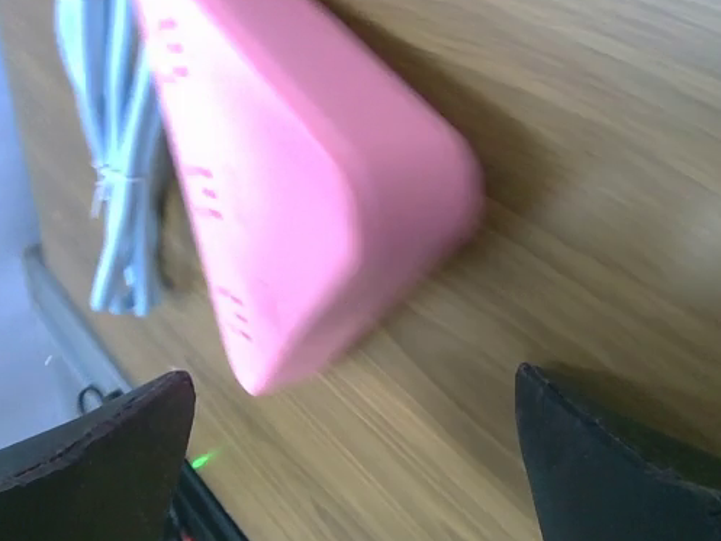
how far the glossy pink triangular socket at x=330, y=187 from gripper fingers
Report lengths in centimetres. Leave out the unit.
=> 5.9
